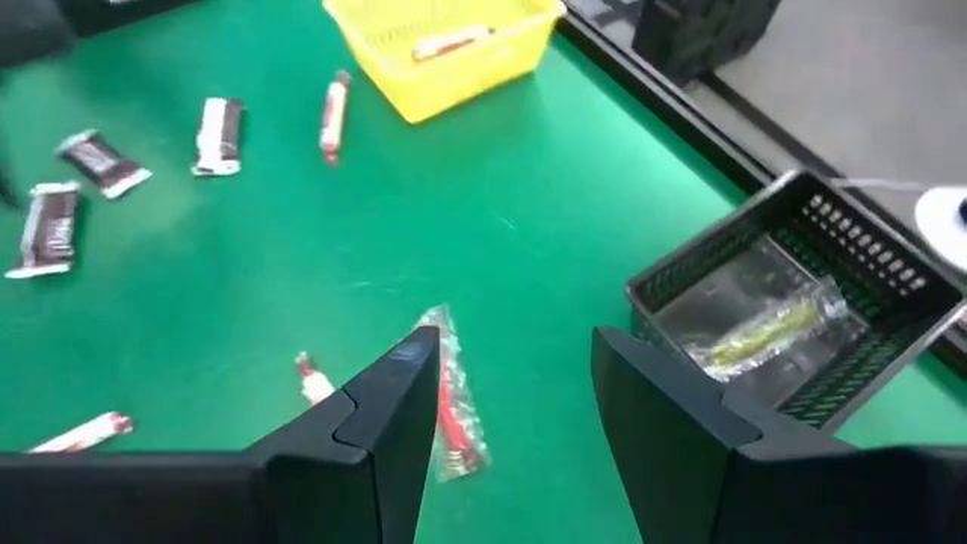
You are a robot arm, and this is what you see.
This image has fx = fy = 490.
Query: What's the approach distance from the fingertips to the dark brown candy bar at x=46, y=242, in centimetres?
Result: 20.7 centimetres
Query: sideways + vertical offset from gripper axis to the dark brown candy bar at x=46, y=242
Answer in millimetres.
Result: 296 millimetres left and 38 millimetres down
